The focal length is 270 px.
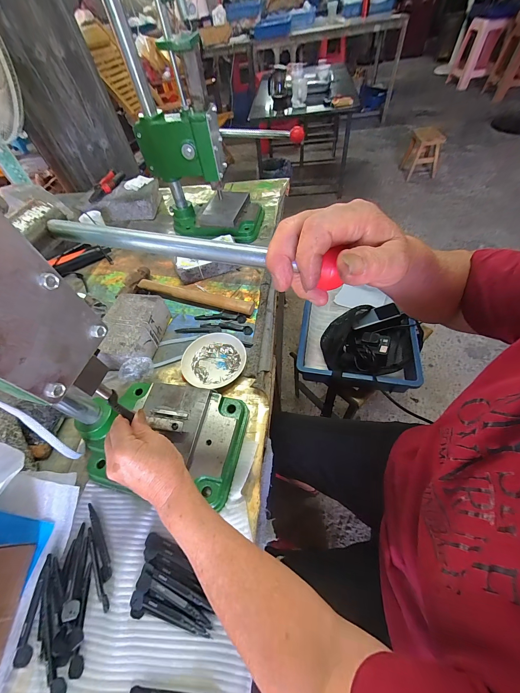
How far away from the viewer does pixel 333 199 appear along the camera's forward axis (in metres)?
1.754

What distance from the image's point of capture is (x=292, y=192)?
1718 mm

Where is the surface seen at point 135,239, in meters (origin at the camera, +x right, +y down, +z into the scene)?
(-0.099, -0.085, 0.212)

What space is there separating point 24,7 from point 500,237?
2.132 metres

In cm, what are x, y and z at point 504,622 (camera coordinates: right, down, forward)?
(13.9, 15.7, 15.1)

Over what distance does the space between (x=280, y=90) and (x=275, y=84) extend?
0.131ft

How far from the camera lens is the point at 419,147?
1460 millimetres

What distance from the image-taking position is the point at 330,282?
190mm

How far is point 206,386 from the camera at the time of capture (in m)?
0.469

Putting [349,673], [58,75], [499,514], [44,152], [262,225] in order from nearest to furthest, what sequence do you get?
[349,673] → [499,514] → [262,225] → [58,75] → [44,152]

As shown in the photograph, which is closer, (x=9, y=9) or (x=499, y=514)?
(x=499, y=514)

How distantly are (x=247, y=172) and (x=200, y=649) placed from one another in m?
2.568

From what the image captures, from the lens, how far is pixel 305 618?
20.7cm

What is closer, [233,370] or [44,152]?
[233,370]

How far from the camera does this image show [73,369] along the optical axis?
8.28 inches

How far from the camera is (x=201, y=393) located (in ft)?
1.367

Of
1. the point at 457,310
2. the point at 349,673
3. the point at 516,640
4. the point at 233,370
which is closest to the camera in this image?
the point at 516,640

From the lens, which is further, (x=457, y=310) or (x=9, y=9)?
(x=9, y=9)

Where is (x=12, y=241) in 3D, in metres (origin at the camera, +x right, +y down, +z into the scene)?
(-0.149, -0.063, 0.160)

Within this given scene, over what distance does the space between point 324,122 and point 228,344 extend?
2252mm

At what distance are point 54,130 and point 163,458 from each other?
67.64 inches

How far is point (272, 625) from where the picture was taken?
202 mm

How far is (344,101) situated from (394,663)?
1.692 meters
